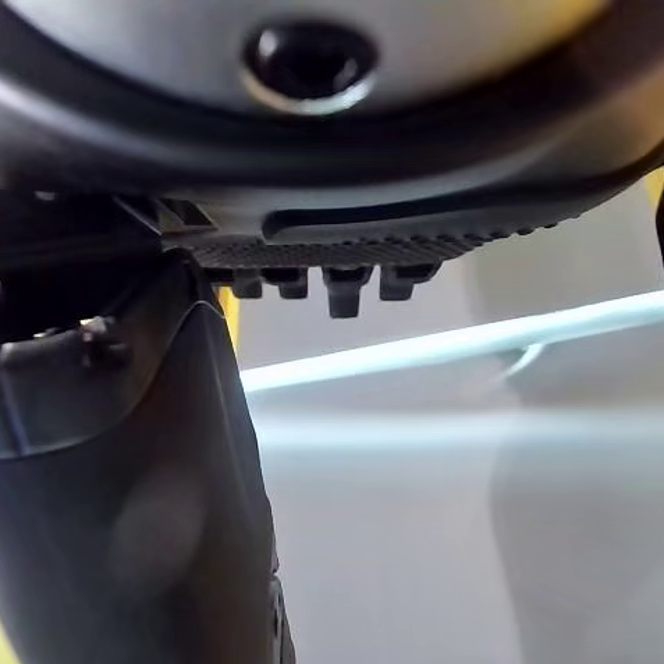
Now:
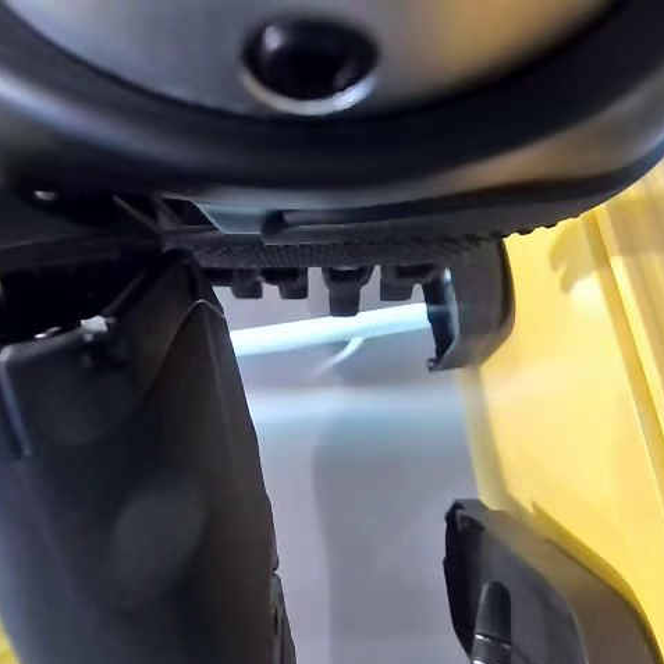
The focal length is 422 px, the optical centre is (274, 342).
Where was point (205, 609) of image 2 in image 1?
on the gripper
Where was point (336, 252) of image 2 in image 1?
on the gripper
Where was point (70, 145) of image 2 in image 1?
on the gripper
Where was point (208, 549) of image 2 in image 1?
on the gripper
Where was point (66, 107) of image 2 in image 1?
moved
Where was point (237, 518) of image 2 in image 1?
on the gripper
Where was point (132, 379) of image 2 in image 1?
on the gripper
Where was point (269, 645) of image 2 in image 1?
on the gripper
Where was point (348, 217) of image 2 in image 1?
on the gripper
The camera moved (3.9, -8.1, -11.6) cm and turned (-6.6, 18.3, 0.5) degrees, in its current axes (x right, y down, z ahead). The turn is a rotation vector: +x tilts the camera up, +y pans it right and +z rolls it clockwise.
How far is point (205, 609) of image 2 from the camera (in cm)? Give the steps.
Same point in image 1: it moves with the camera, so can't triangulate
Depth ≈ 6.6 cm
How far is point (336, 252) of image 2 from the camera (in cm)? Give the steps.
Same point in image 1: it moves with the camera, so can't triangulate
Depth ≈ 8.2 cm
